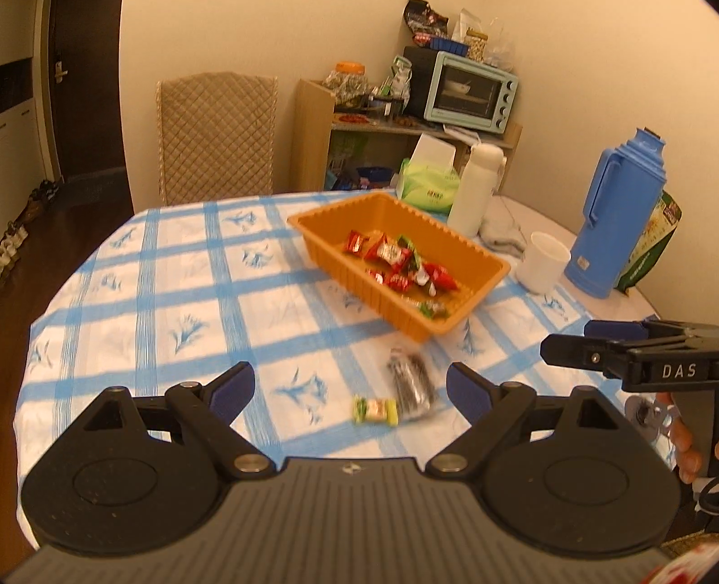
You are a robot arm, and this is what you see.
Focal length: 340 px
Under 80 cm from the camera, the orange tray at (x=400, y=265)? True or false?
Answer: true
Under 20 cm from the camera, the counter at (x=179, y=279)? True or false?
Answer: false
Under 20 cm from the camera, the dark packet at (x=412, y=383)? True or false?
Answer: false
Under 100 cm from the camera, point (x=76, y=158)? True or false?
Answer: false
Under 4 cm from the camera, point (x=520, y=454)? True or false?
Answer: false
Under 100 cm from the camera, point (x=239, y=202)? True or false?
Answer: true
